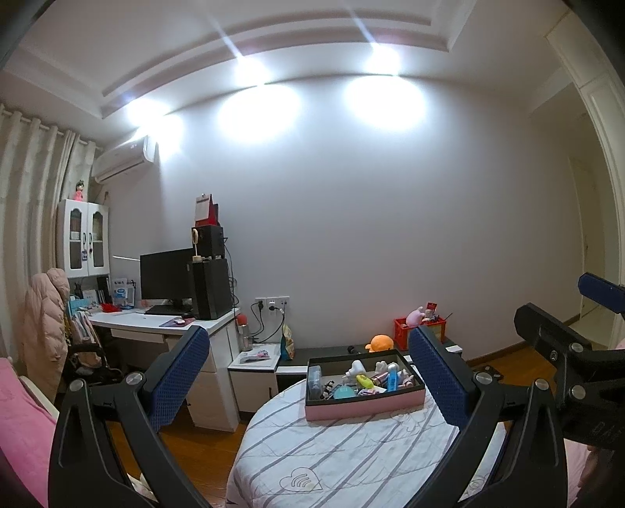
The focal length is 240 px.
Is pixel (272, 115) farther from the camera than pixel (300, 418), or is it the other way around?

pixel (272, 115)

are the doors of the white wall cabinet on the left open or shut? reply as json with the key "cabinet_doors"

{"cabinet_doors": "shut"}

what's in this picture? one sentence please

a wide-angle view of a bedroom with black gripper arms in front, a box of assorted items on a striped white cover, and a computer desk by the curtains on the left.

distance from camera to pixel (211, 140)? (Unit: centimetres)

171

Which of the two, the white desk at (156, 324) or the striped white cloth at (344, 453), is further from the camera?

white desk

